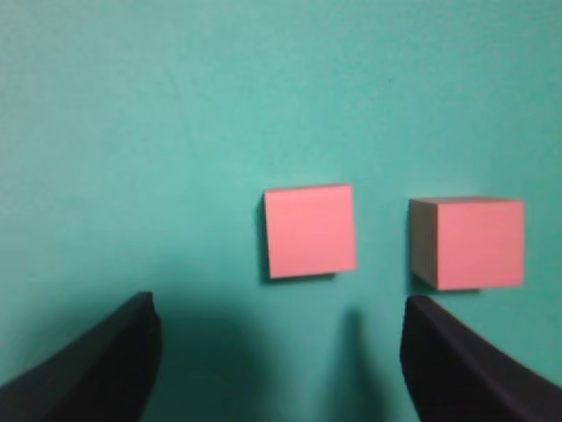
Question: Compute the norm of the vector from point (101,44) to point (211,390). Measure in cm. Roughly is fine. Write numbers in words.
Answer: fourteen centimetres

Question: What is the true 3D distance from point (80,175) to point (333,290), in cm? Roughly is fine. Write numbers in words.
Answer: eleven centimetres

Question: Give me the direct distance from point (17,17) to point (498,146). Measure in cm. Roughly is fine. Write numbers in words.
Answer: nineteen centimetres

